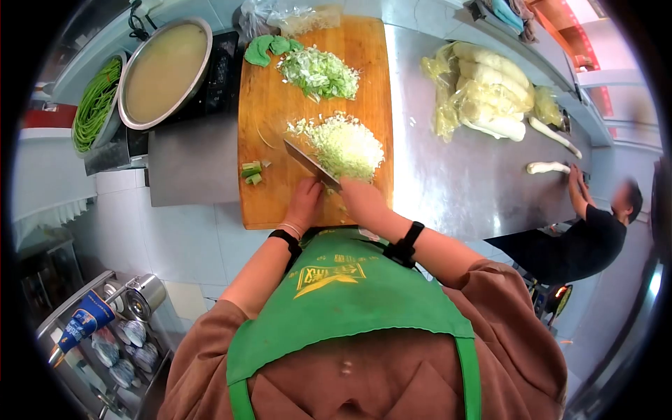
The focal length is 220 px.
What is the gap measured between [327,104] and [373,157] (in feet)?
0.635

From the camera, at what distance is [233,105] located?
494 millimetres

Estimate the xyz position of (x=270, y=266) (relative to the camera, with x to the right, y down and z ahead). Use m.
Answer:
(-0.134, 0.106, 0.389)

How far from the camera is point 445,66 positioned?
21.20 inches

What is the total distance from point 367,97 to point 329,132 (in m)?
0.156

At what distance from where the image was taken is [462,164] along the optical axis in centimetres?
65.7

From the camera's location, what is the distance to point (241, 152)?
0.518 metres

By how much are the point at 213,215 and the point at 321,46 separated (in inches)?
48.12

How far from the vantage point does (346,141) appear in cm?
53.2

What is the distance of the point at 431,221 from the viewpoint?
0.677 meters

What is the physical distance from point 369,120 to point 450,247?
0.398m

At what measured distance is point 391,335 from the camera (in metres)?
0.161

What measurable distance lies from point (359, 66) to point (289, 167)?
35.7 centimetres

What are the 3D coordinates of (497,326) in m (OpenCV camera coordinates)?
(0.187, 0.138, 0.177)

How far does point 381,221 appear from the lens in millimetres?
386

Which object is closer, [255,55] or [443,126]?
[255,55]

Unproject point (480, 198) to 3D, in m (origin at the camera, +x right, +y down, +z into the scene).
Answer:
(0.527, -0.046, 0.691)

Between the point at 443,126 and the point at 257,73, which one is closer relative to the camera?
the point at 257,73

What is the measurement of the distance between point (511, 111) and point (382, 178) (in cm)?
53.1

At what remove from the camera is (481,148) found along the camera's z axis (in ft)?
2.211
